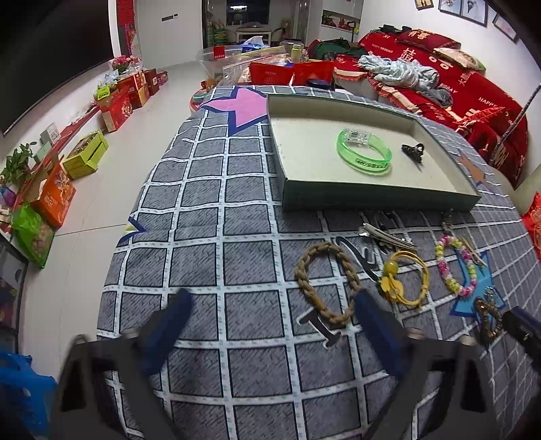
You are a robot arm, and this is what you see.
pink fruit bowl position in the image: Not in frame
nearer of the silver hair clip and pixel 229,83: silver hair clip
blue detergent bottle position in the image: Not in frame
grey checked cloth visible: Yes
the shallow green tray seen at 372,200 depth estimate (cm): 17.7
